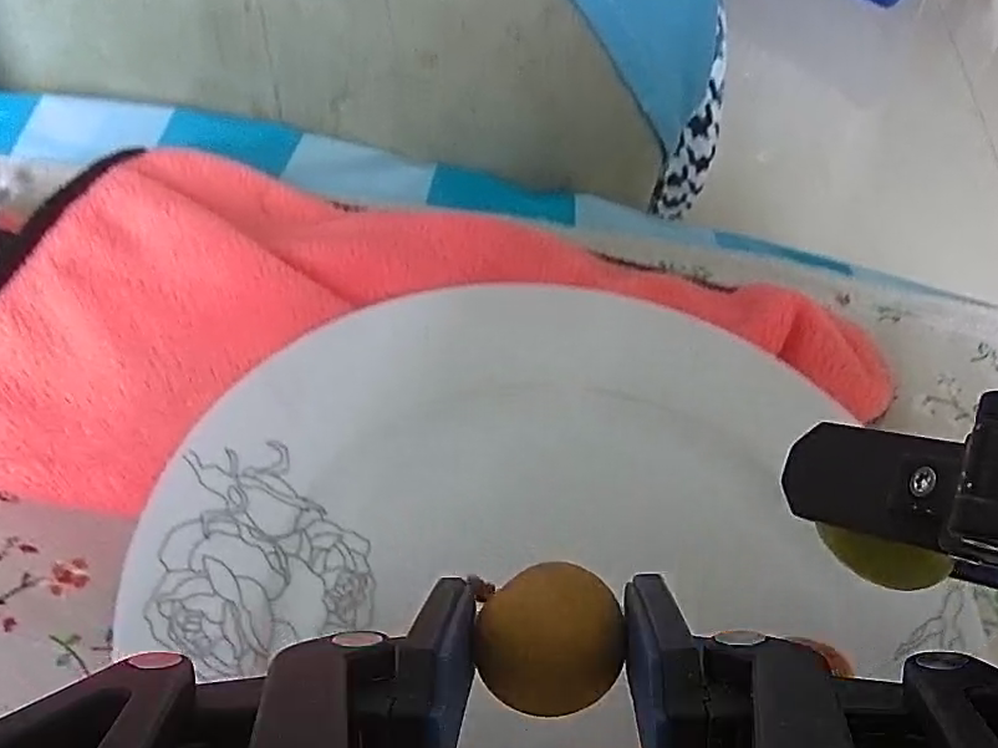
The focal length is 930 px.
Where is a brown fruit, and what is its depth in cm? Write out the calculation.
Pixel: (553, 631)
Edges: (549, 563), (549, 716)
Size in pixels = 716 − 563 = 153 px
Real size ≈ 2.4 cm
Depth = focal length × real size ÷ size in pixels = 930 × 2.4 ÷ 153 = 14.6 cm
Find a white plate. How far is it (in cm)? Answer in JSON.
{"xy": [490, 434], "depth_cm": 23.6}
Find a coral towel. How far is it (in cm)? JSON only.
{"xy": [61, 350], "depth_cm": 20.9}
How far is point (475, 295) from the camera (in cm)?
25.4
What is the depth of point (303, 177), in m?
0.332
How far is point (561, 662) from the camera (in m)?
0.136
